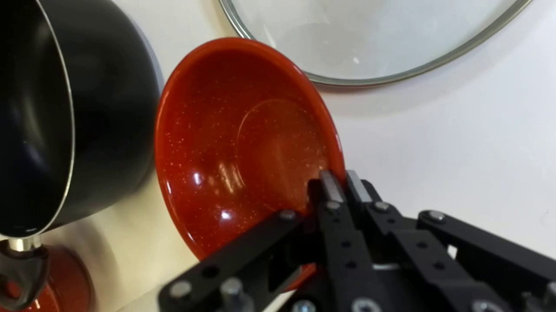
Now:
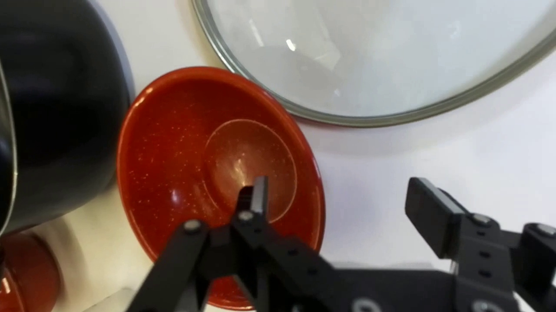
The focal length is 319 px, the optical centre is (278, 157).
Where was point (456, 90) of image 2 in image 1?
[462, 39]
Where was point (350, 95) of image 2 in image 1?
[368, 58]
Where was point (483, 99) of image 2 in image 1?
[487, 43]
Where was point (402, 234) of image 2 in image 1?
[429, 178]
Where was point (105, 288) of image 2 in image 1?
[139, 290]
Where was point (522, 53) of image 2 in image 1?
out of view
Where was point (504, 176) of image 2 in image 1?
[514, 108]
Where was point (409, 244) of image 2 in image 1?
[437, 186]
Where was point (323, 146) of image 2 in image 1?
[347, 108]
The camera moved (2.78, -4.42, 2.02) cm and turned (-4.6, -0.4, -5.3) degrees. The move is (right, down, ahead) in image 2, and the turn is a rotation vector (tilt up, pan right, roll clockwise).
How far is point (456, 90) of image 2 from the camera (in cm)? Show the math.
Match in image 1: (462, 39)
Lens distortion: small
Without the rotation = (462, 39) rotated by (4.6, 0.4, 5.3) degrees = (483, 27)
Disparity in y = 27 - 90 = -63 px
Pixels from centre = 27 - 157 = -130 px
Depth = (focal length * move down - pixels from centre * move ahead) / disparity = (319 * (-4.42) - (-130) * 2.02) / (-63) = (-1409.98 - (-262.6)) / (-63) = -1147.38 / (-63) = 18.2 cm
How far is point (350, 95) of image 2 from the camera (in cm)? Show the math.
Match in image 1: (368, 58)
Lens distortion: small
Without the rotation = (368, 58) rotated by (4.6, 0.4, 5.3) degrees = (383, 38)
Disparity in y = 38 - 95 = -57 px
Pixels from centre = 38 - 157 = -119 px
Depth = (focal length * move down - pixels from centre * move ahead) / disparity = (319 * (-4.42) - (-119) * 2.02) / (-57) = (-1409.98 - (-240.38)) / (-57) = -1169.6 / (-57) = 20.5 cm
